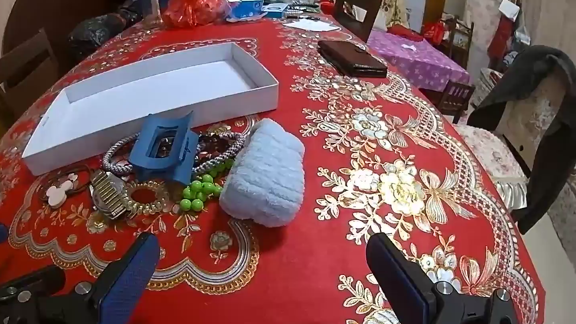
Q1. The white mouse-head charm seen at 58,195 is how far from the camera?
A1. 190 millimetres

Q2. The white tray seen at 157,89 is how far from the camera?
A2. 348 millimetres

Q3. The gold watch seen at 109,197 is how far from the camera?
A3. 180 millimetres

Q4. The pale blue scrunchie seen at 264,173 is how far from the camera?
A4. 153 millimetres

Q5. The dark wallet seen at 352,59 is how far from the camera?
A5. 388 millimetres

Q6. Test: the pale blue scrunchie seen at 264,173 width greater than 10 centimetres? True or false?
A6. false

